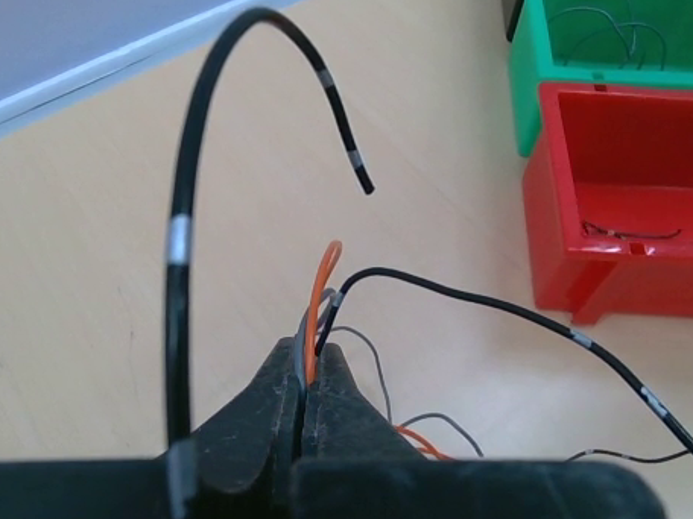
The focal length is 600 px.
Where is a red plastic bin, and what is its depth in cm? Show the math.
Location: (642, 164)
Edges: (666, 314), (676, 92)
Size in pixels = sqrt((676 - 666)^2 + (314 - 92)^2) = 222 px
Physical size ≈ 12.7 cm
Depth = focal length * physical size / size in pixels = 600 * 12.7 / 222 = 34.3 cm
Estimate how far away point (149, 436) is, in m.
0.32
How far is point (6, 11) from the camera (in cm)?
40.4
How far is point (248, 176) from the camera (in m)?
0.41
